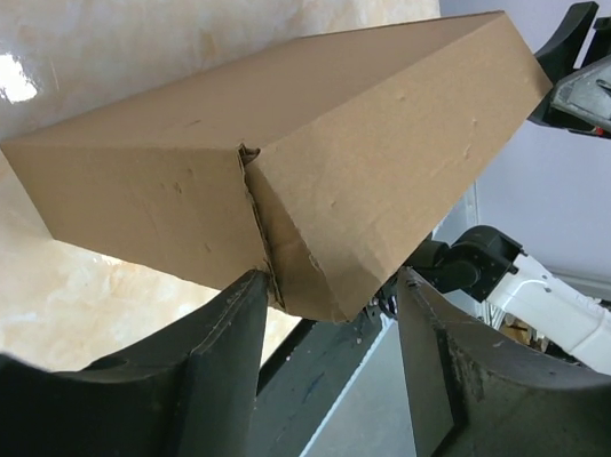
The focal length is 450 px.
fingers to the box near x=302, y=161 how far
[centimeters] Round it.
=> 4 cm
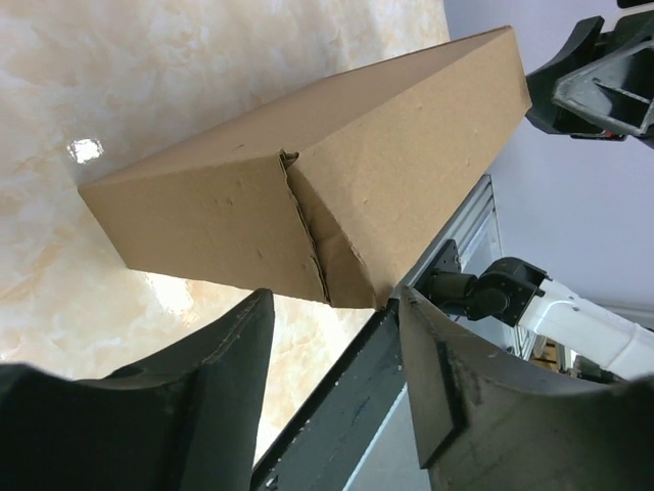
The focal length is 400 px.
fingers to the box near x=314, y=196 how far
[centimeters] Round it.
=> 4 cm
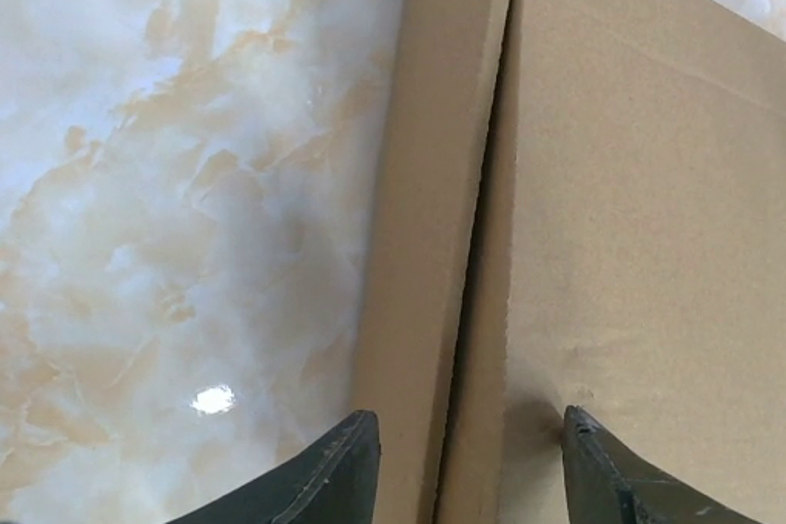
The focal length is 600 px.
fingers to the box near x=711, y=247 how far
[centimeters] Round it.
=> 10 cm
